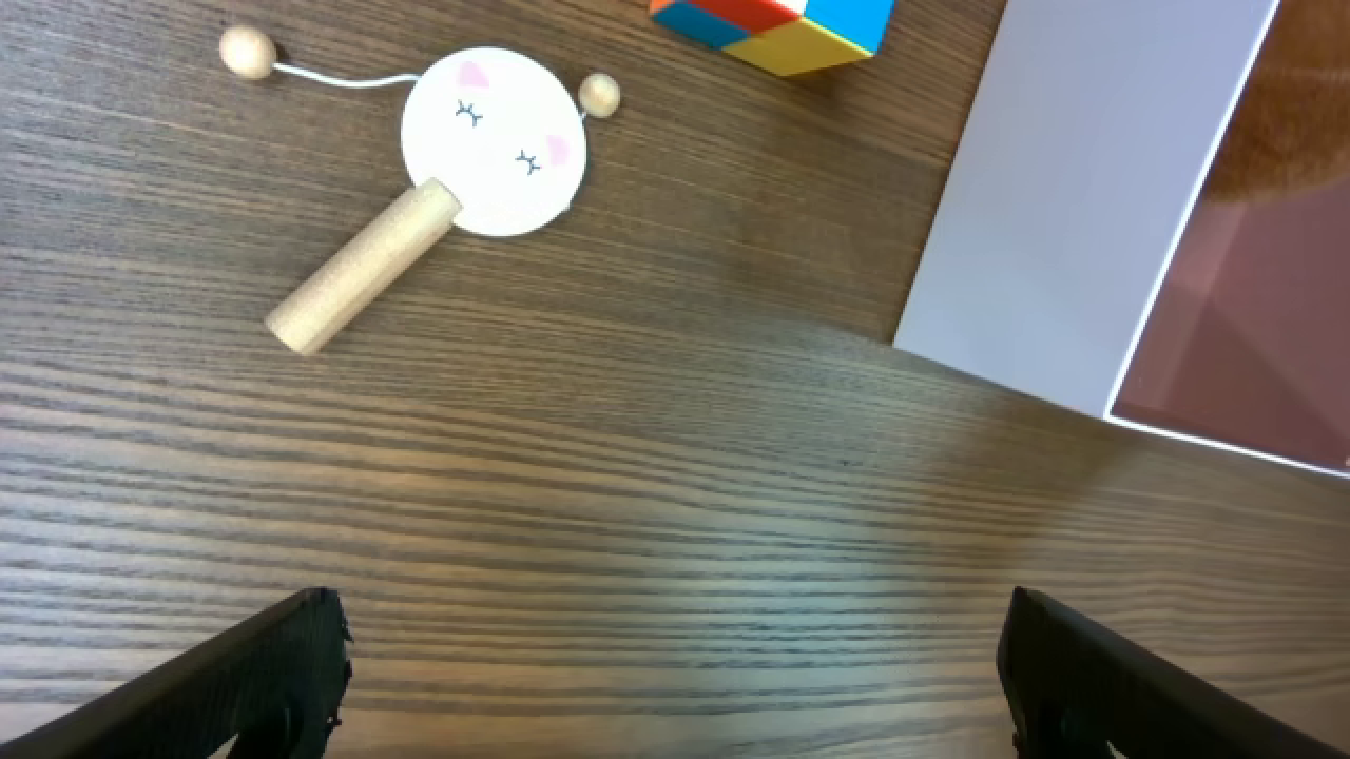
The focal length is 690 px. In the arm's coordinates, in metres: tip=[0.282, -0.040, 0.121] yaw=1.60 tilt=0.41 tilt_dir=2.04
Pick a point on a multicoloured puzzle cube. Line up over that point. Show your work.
Multicoloured puzzle cube: at (794, 34)
Going straight down, the gripper lands at: (515, 373)
Error right in the picture ≈ 0.073 m
Error up in the picture ≈ 0.098 m
Picture right, in the arm's axes = (cos(yaw), sin(yaw)) = (cos(1.60), sin(1.60)) = (-0.029, 1.000)
Picture up, in the arm's axes = (-sin(yaw), cos(yaw)) = (-1.000, -0.029)
Move = error right × picture right + error up × picture up = 0.073 × (-0.029, 1.000) + 0.098 × (-1.000, -0.029) = (-0.100, 0.070) m
Goal = tip + move = (0.282, -0.040) + (-0.100, 0.070) = (0.182, 0.030) m
Distance to move = √((-0.100)² + 0.070²) = 0.122 m
Already lined up (within 0.02 m)? 0.122 ≥ 0.02, so no
